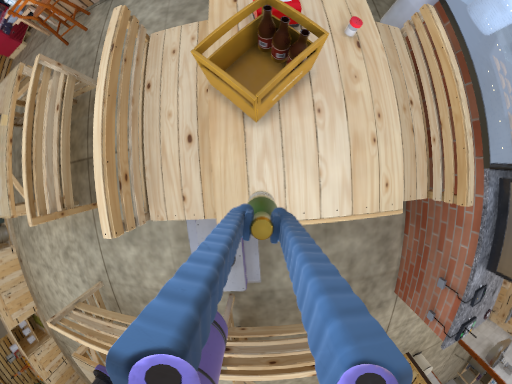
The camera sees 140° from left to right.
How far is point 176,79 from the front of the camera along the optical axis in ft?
3.098

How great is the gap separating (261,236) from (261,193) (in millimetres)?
154

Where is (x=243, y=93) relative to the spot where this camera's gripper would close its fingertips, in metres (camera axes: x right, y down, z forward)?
(-0.038, -0.282, 0.165)

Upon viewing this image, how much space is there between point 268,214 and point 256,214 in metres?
0.019

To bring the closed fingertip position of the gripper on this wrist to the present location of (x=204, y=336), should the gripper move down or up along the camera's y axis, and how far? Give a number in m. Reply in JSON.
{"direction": "down", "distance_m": 0.022}

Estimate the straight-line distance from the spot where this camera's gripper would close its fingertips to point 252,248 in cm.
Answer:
118.8

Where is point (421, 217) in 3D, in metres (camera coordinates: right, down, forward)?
(1.314, 0.203, 1.288)

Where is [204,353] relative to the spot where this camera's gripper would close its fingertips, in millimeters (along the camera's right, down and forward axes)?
(-148, 393, 136)

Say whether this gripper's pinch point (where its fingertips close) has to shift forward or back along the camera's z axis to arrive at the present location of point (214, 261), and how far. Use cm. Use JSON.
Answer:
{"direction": "back", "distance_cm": 18.2}

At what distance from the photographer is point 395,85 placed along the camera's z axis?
0.915 metres

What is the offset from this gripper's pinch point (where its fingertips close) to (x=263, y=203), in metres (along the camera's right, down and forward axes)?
(0.004, -0.026, 0.034)

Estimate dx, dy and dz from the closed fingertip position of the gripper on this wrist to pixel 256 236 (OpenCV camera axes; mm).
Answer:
(-7, 12, -40)

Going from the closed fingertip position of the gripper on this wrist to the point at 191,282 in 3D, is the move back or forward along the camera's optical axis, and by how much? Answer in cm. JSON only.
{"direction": "back", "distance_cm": 20.9}

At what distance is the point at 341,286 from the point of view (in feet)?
0.318

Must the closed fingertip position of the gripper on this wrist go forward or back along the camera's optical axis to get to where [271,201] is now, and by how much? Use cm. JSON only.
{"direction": "forward", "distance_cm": 5.2}

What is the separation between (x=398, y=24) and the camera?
3.495 feet

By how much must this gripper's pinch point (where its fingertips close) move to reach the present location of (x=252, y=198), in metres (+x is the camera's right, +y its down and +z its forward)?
(-0.014, -0.033, 0.070)

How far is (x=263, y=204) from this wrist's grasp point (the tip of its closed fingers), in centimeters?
3.9

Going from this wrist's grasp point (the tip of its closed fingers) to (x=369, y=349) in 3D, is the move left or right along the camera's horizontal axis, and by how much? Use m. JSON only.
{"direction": "right", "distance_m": 0.031}
